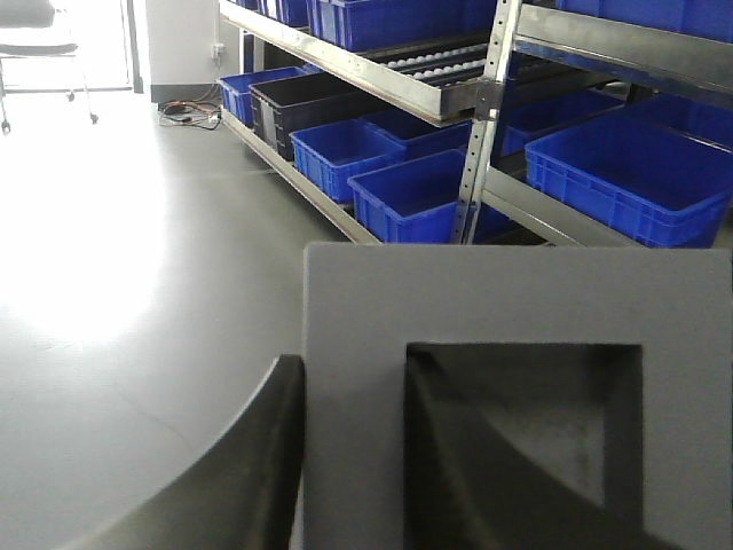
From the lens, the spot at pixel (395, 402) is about 0.1 metres away.
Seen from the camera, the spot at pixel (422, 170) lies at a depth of 2.0 metres.
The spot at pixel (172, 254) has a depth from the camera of 2.1 metres.
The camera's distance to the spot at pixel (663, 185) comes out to 1.4 metres.
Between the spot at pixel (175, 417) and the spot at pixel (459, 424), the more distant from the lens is the spot at pixel (175, 417).
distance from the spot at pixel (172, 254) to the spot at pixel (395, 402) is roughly 2.1 metres
